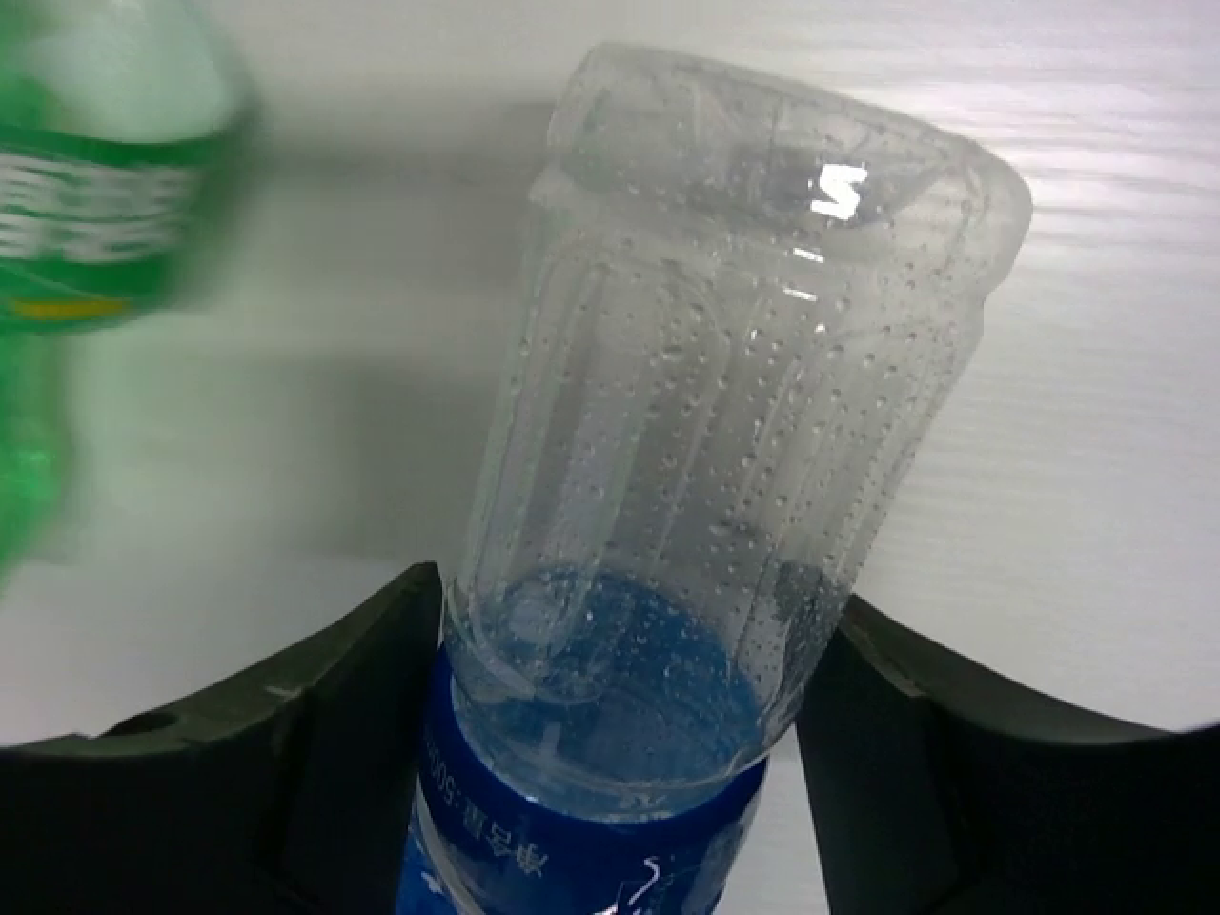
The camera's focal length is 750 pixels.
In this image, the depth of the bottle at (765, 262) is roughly 134 mm.
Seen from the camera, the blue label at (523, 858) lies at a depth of 103 mm.
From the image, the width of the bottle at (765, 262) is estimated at 82 mm.
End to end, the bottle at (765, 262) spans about 124 mm.
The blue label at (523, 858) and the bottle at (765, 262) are 104 mm apart.
